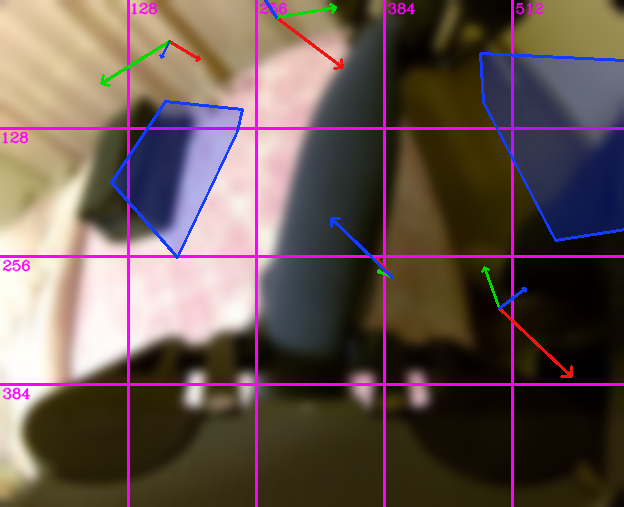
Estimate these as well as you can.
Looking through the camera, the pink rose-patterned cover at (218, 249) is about 514 mm away.
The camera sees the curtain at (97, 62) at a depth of 843 mm.
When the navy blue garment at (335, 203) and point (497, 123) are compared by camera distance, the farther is point (497, 123).
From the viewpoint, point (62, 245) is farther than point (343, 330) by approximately 660 mm.
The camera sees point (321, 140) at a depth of 123 mm.
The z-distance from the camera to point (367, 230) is 115 mm.
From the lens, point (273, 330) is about 109 mm away.
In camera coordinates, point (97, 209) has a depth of 528 mm.
